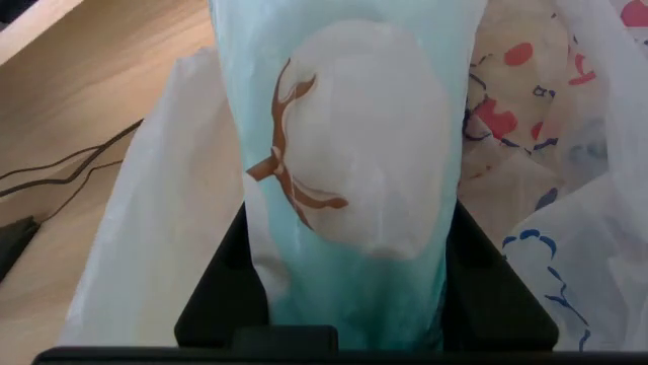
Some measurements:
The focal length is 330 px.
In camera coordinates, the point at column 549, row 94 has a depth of 17 cm.
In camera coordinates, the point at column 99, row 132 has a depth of 49 cm.
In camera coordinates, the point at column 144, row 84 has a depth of 44 cm.
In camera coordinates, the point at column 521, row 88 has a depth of 19 cm.
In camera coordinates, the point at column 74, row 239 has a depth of 38 cm.
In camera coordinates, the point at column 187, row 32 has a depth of 40 cm.
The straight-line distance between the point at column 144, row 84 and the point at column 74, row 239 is 21 cm.
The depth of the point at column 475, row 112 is 19 cm.
